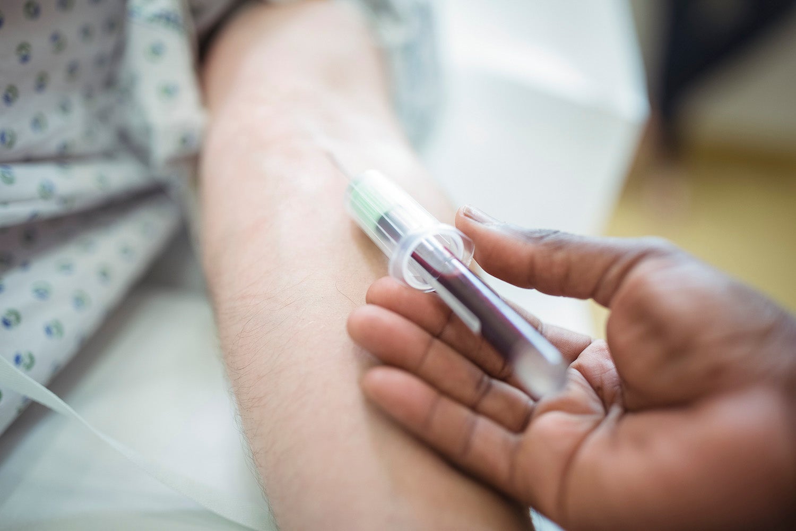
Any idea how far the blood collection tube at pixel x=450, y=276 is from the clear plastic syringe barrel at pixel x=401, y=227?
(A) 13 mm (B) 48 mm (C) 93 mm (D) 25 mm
D
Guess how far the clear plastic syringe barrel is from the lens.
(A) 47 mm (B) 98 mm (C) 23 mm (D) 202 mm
D
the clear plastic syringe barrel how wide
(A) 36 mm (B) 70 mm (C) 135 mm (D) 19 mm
D
